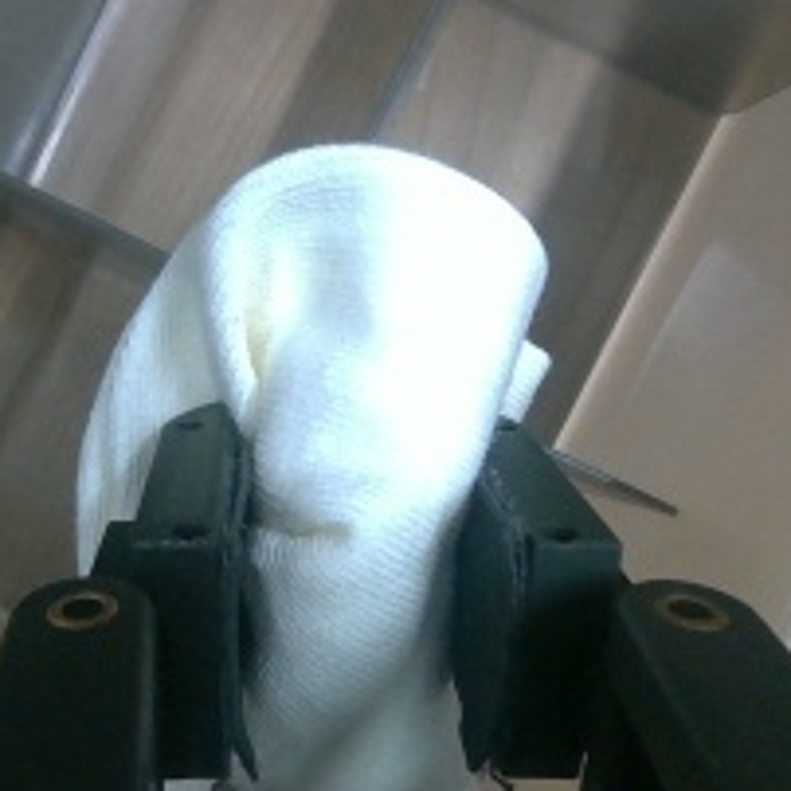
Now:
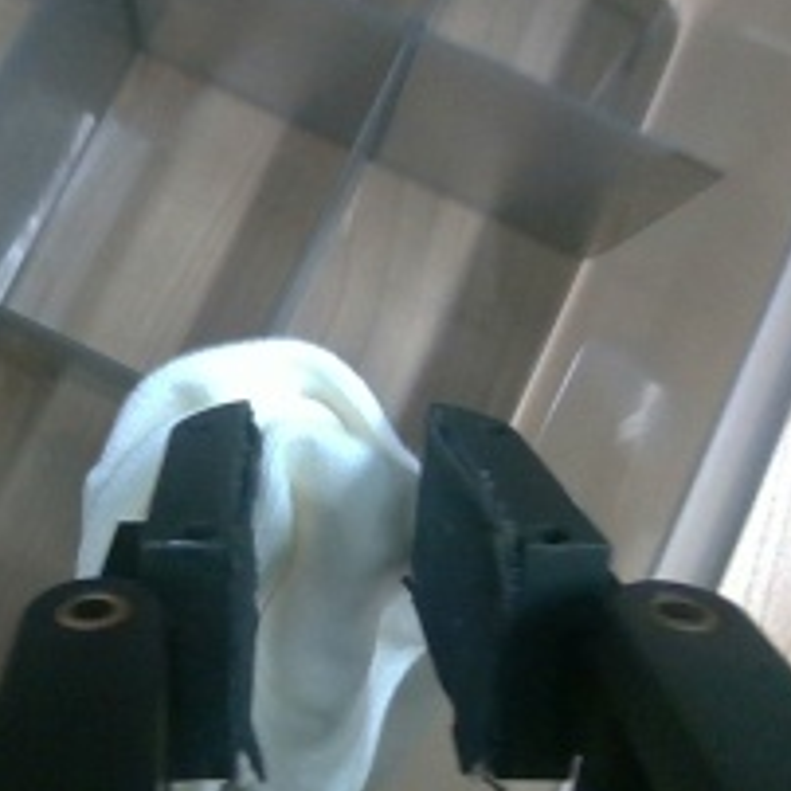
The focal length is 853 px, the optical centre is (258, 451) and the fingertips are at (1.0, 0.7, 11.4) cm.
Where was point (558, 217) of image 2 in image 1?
[693, 60]
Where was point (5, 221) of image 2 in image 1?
[17, 73]
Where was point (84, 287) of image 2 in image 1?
[114, 155]
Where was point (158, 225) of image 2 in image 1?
[200, 78]
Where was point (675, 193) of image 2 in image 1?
out of view
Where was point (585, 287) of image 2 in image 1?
[721, 154]
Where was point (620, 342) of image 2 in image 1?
[770, 221]
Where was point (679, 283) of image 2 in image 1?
out of view
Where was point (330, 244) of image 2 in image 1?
[406, 100]
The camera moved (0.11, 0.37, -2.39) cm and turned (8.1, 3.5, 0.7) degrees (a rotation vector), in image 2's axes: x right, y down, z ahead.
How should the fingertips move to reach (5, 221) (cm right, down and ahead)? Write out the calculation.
In image 1: (17, 73)
Lens distortion: small
Without the rotation = (17, 73) rotated by (-8.1, -3.5, -0.7) degrees = (-30, 207)
Shift in x = -30 - 5 = -35 px
Pixels from centre = -30 - 258 = -288 px
Depth = (focal length * move right - pixels from centre * move ahead) / shift = (853 * 0.11 - (-288) * (-2.39)) / (-35) = (93.83 - 688.32) / (-35) = -594.49 / (-35) = 17.0 cm
Right of the camera = (x - centre x) * depth / focal length = (5 - 258) * 17.0 / 853 = -5.0 cm
Down from the camera = (y - centre y) * depth / focal length = (221 - 451) * 17.0 / 853 = -4.6 cm
Offset = (right, down, depth) - fingertips = (-5.0, -4.6, 17.0) - (1.0, 0.7, 11.4) = (-6.0, -5.3, 5.6) cm
Between the fingers? no
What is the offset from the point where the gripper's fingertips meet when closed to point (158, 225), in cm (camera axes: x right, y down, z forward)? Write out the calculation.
In image 1: (200, 78)
Lens distortion: small, but the point shifts too little to triangulate reliably
Depth by eye: about 19.5 cm
Right of the camera = (x - centre x) * depth / focal length = (158 - 258) * 19.5 / 853 = -2.3 cm
Down from the camera = (y - centre y) * depth / focal length = (225 - 451) * 19.5 / 853 = -5.2 cm
Offset = (right, down, depth) - fingertips = (-2.3, -5.2, 19.5) - (1.0, 0.7, 11.4) = (-3.3, -5.9, 8.1) cm
Between the fingers? no
